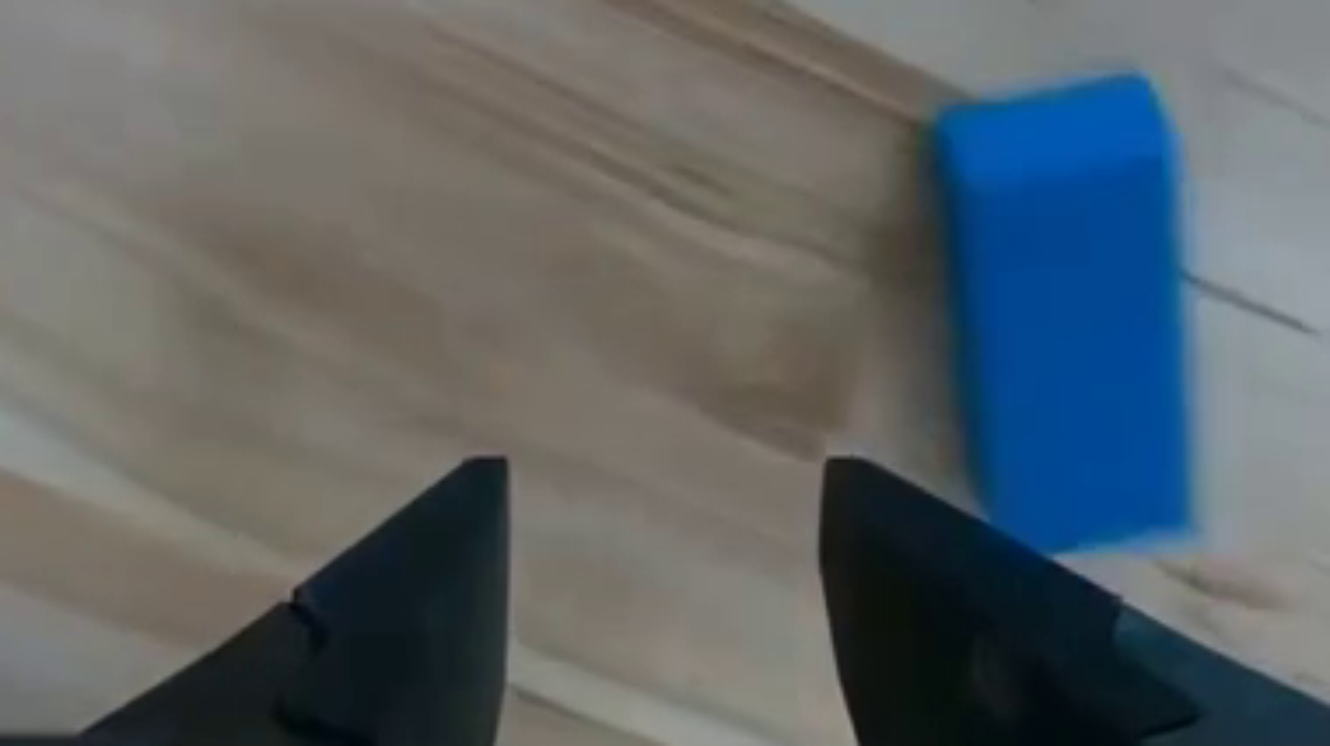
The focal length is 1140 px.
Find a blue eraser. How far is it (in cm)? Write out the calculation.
Location: (1065, 309)
Opposite edges: (947, 329), (1184, 306)
Apparent size = sqrt((1184 - 947)^2 + (329 - 306)^2) = 238 px
Actual size: about 2.4 cm
Depth = focal length * actual size / apparent size = 1140 * 2.4 / 238 = 11.5 cm
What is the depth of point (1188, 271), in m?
0.122
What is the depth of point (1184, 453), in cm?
12.5
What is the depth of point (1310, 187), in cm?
11.8
